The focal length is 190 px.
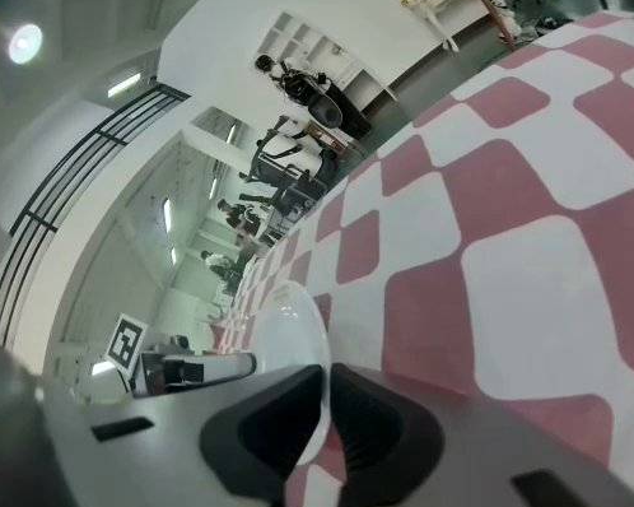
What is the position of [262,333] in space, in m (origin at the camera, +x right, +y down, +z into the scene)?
(-0.057, 0.082, 0.187)

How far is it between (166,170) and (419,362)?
4.416 metres

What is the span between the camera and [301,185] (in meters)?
2.340

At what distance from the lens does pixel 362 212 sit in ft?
0.762

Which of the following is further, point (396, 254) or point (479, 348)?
point (396, 254)

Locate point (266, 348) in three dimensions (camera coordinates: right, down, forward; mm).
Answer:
(-53, 97, 181)

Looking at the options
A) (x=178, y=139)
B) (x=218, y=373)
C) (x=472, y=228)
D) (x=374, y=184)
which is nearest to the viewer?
(x=472, y=228)

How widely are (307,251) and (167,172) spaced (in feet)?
14.038

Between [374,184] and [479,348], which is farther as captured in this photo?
[374,184]

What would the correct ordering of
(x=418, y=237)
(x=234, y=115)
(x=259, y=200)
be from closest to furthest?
(x=418, y=237) < (x=259, y=200) < (x=234, y=115)

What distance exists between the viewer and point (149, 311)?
12.884ft

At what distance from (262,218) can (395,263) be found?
10.360ft

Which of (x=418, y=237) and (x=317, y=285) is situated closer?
(x=418, y=237)

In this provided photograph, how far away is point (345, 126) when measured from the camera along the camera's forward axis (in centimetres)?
239.5

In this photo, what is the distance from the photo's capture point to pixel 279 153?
236.0 cm

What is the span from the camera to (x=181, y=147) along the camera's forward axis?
10.124ft

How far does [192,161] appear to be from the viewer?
12.742 ft

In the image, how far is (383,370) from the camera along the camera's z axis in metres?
0.118

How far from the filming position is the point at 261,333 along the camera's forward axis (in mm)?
188

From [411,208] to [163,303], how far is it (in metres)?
5.974

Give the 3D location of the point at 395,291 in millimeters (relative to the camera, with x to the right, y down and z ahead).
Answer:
(62, 29, 142)

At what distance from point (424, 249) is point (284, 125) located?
3.293 metres

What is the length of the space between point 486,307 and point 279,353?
6.46 inches
